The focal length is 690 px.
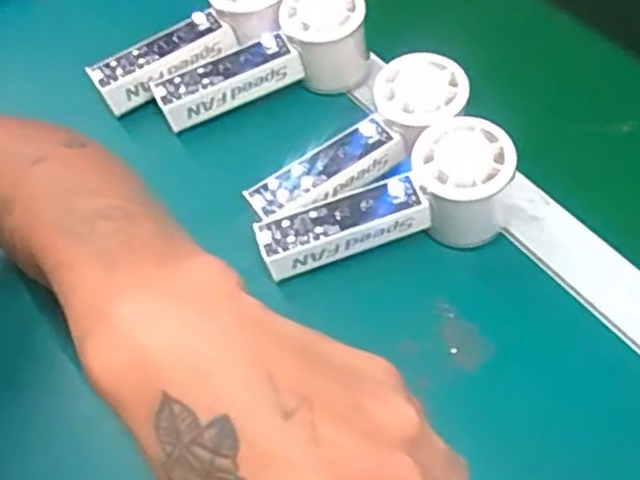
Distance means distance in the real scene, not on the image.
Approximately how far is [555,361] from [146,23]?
1.447ft

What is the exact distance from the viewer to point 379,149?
40.8 cm

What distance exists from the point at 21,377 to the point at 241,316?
0.728 feet

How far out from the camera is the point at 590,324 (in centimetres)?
37.8

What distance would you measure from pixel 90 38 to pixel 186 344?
45.7 cm

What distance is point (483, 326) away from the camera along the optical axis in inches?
15.07

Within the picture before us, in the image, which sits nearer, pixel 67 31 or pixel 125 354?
pixel 125 354

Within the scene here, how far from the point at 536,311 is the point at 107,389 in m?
0.248

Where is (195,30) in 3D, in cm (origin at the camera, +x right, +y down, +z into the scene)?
(-8.6, -14.6, 48.7)

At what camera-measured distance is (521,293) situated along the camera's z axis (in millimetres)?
390

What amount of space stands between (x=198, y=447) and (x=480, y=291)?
0.221 m

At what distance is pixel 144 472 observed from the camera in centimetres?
35.2

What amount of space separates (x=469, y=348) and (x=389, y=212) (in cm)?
8.7

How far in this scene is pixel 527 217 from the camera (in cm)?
42.0

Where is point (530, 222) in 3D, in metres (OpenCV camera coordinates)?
(0.131, -0.011, 0.417)

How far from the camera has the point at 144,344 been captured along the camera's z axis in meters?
0.219

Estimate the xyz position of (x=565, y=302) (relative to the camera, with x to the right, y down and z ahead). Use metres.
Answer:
(0.141, 0.036, 0.387)

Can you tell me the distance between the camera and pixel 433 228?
1.341 feet

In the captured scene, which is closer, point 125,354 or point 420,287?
point 125,354

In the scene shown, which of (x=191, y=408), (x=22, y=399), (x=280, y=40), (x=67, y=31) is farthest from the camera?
(x=67, y=31)

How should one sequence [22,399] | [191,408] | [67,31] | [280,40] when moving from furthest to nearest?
[67,31] → [280,40] → [22,399] → [191,408]

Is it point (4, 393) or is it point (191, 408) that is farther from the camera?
point (4, 393)

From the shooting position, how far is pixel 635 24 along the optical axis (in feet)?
1.987
